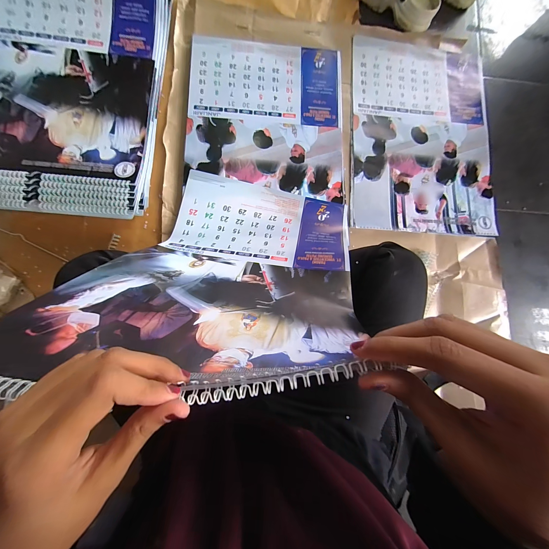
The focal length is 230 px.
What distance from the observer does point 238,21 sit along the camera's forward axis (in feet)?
1.974

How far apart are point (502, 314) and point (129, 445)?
771mm

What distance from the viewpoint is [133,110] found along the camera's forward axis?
1.670 feet

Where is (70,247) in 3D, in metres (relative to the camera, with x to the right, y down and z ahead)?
(-0.456, -0.059, 0.517)

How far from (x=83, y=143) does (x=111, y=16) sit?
1.030 feet

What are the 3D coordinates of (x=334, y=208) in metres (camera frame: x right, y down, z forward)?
(0.143, -0.158, 0.551)

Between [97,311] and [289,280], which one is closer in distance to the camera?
[97,311]

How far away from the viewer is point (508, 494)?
114 millimetres

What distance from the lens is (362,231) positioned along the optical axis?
1.884ft

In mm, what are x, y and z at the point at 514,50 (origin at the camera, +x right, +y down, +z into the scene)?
(723, -676, 697)

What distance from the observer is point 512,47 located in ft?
2.295

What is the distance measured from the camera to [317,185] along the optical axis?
0.561 m

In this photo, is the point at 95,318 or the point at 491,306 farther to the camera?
the point at 491,306

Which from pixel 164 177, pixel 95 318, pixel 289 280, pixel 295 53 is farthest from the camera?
pixel 295 53

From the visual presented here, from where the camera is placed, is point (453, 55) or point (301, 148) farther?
point (453, 55)

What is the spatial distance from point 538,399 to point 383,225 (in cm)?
53.2

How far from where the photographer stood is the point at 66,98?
1.630 feet

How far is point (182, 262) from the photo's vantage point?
16.37 inches

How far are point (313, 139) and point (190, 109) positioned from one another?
1.001ft

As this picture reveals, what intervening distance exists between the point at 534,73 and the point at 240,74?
86.1 cm

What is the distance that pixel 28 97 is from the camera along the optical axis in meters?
0.493

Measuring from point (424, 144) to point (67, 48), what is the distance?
0.875 m

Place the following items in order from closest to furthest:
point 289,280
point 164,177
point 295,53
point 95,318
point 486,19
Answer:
point 95,318 → point 289,280 → point 164,177 → point 295,53 → point 486,19
